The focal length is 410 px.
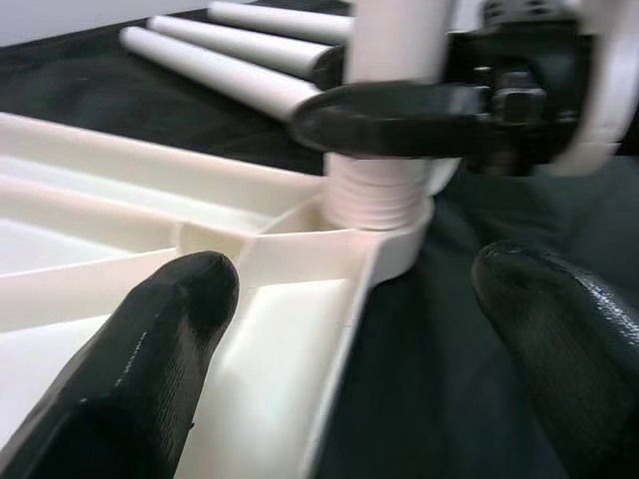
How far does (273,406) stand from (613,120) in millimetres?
148

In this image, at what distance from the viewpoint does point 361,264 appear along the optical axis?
0.191 meters

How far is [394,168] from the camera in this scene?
17.7cm

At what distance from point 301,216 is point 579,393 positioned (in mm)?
153

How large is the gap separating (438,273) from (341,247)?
0.222 feet

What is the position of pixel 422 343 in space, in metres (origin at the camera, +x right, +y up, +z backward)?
(0.046, -0.050, -0.190)

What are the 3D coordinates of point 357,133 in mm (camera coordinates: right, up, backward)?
(12, 38, -149)

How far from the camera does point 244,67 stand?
1.170ft

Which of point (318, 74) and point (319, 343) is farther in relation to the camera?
point (318, 74)

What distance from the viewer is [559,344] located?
71mm

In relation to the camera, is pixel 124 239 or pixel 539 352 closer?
pixel 539 352

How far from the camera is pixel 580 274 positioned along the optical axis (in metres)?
0.073

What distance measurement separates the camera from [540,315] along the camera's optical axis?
0.077 m

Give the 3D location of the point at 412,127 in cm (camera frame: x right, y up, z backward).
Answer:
(3.1, 3.8, -14.1)

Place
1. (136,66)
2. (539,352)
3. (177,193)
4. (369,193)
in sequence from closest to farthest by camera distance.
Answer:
(539,352) → (369,193) → (177,193) → (136,66)

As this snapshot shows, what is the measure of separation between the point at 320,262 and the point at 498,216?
0.145 metres

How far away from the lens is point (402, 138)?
144 mm

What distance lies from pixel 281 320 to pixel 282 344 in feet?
0.039

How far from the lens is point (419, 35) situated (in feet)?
0.482

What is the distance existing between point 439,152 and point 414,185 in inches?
1.61

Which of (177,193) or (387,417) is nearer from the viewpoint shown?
(387,417)

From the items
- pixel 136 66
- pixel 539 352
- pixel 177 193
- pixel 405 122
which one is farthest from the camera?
pixel 136 66

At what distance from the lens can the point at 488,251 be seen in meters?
0.098
